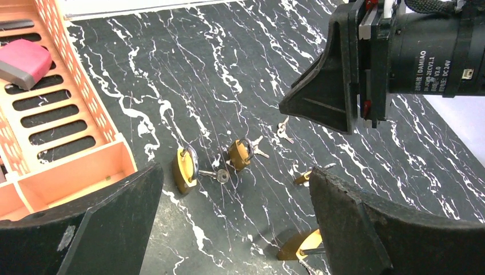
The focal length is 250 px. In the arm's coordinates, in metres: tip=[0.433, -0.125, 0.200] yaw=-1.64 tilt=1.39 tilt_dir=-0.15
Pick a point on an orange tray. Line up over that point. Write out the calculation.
Orange tray: at (41, 184)
Going straight down, the gripper lands at: (177, 221)
Offset right in the picture ≈ -0.129 m
Offset up in the picture ≈ 0.010 m
Picture right, in the arm's axes = (cos(yaw), sin(yaw)) = (cos(-1.64), sin(-1.64)) = (-0.069, -0.998)
Picture up, in the arm's axes = (-sin(yaw), cos(yaw)) = (0.998, -0.069)
Move = offset right × picture right + offset up × picture up = -0.129 × (-0.069, -0.998) + 0.010 × (0.998, -0.069) = (0.019, 0.128) m
Goal = tip + move = (0.433, -0.125) + (0.019, 0.128) = (0.452, 0.003) m
Distance to move = √(0.019² + 0.128²) = 0.129 m
Lined up to begin with (within 0.02 m)? 0.129 ≥ 0.02, so no
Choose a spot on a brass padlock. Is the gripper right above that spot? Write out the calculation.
Brass padlock: at (241, 154)
Going straight down, the gripper lands at: (177, 221)
Offset right in the picture ≈ 0.070 m
Offset up in the picture ≈ 0.088 m
Picture right, in the arm's axes = (cos(yaw), sin(yaw)) = (cos(-1.64), sin(-1.64)) = (-0.069, -0.998)
Picture up, in the arm's axes = (-sin(yaw), cos(yaw)) = (0.998, -0.069)
Move = offset right × picture right + offset up × picture up = 0.070 × (-0.069, -0.998) + 0.088 × (0.998, -0.069) = (0.083, -0.076) m
Goal = tip + move = (0.433, -0.125) + (0.083, -0.076) = (0.516, -0.201) m
Distance to move = √(0.083² + (-0.076)²) = 0.113 m
Lined up (within 0.02 m)? 0.113 ≥ 0.02, so no
